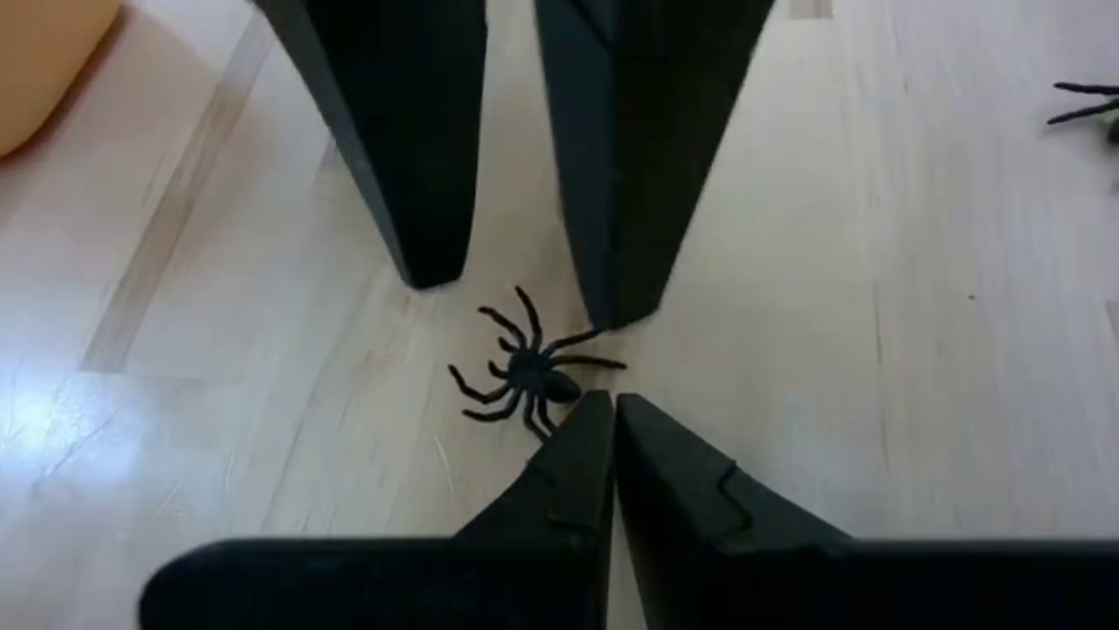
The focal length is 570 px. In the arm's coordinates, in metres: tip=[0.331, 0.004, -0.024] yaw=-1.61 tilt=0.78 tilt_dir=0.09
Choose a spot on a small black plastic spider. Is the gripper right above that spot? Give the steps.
Small black plastic spider: pixel (530, 375)
Spot straight below the gripper: (616, 418)
Error right in the image ≈ -0.015 m
Error up in the image ≈ 0.006 m
Image right, in the arm's axes = (cos(yaw), sin(yaw)) = (cos(-1.61), sin(-1.61)) = (-0.039, -0.999)
Image up, in the arm's axes = (-sin(yaw), cos(yaw)) = (0.999, -0.039)
Move = error right × image right + error up × image up = -0.015 × (-0.039, -0.999) + 0.006 × (0.999, -0.039) = (0.007, 0.015) m
Goal = tip + move = (0.331, 0.004) + (0.007, 0.015) = (0.338, 0.019) m
Length of the move = √(0.007² + 0.015²) = 0.017 m
Lined up (within 0.02 m)? 0.017 < 0.02, so yes
